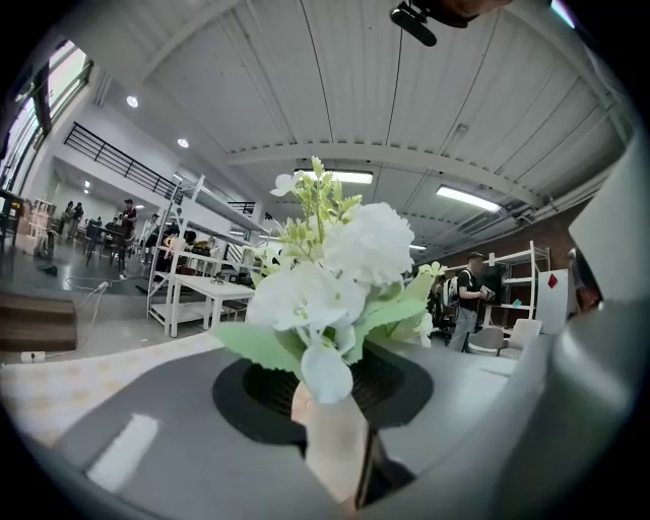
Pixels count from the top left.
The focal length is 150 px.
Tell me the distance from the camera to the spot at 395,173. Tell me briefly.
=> Roughly 2.24 m.
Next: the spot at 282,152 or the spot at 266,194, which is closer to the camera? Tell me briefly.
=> Should be the spot at 282,152.
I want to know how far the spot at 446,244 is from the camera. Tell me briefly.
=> 4.24 m.
